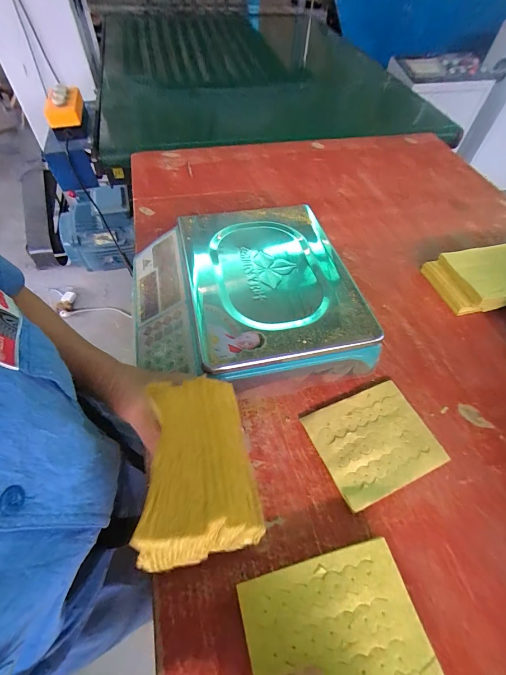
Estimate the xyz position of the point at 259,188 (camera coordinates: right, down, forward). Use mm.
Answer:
(16, -341, 734)

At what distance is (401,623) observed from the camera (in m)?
0.298

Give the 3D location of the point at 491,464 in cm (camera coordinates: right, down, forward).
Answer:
(31.0, 16.6, 41.5)

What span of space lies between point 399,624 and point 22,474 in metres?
0.349

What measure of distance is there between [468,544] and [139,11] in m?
2.638

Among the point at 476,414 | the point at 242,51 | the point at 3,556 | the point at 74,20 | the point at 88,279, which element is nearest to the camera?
the point at 3,556

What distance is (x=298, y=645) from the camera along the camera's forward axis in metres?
0.289

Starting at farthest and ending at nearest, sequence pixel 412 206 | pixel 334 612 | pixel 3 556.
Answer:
pixel 412 206
pixel 334 612
pixel 3 556

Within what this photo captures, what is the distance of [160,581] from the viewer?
0.328m

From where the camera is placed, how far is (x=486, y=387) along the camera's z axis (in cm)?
48.6

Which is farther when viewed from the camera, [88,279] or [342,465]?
[88,279]

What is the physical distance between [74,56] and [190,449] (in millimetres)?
1461

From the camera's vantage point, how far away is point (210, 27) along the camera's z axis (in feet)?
6.056

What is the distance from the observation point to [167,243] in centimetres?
51.5

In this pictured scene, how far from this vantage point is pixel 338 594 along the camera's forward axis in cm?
30.9

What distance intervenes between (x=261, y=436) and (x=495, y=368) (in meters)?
0.392

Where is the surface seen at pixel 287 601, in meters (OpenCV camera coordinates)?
(0.033, 0.253, 0.306)

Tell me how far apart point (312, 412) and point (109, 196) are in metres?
1.261

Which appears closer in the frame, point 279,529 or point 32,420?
point 32,420

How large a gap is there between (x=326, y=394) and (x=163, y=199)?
55.3 centimetres

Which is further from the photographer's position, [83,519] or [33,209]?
[33,209]

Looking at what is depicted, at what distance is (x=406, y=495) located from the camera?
1.271 ft

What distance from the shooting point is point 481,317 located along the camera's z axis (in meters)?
0.565
